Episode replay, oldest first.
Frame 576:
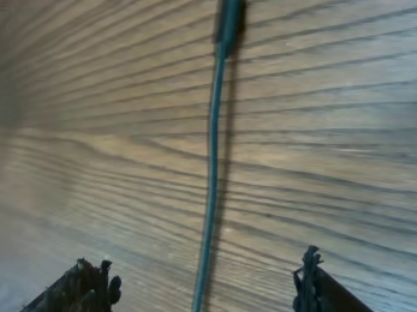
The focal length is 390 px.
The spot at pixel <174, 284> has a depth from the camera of 230 millimetres.
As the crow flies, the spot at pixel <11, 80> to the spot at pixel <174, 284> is 209 millimetres.
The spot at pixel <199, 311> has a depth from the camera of 216 millimetres.
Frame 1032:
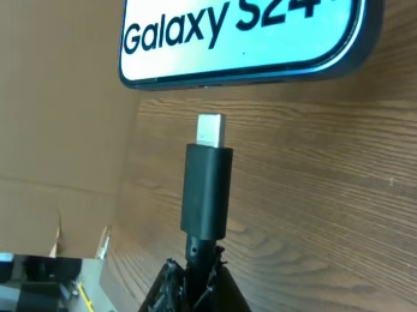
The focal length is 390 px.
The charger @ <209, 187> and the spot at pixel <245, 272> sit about 421 millimetres from each other.
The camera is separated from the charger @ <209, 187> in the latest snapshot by 87 millimetres.
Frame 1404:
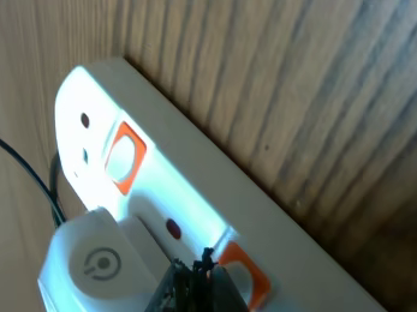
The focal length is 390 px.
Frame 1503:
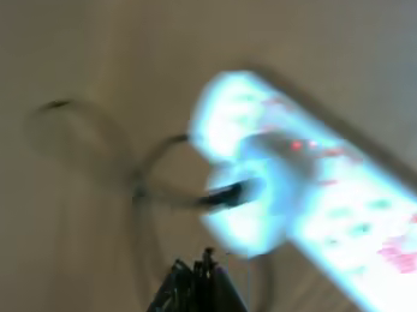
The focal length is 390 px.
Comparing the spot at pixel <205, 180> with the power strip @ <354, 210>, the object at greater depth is the spot at pixel <205, 180>.
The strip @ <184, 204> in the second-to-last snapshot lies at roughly 111 millimetres from the camera.
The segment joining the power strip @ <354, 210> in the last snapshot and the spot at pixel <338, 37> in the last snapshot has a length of 101 millimetres.
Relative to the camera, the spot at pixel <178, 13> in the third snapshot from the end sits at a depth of 92 millimetres.
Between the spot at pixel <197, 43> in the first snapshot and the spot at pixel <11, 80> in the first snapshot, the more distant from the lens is the spot at pixel <11, 80> in the first snapshot.
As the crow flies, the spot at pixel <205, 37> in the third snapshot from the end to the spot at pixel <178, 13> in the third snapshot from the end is 13 millimetres.
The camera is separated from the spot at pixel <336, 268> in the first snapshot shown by 162 millimetres.
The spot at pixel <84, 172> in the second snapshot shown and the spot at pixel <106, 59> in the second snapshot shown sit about 252 millimetres from each other.
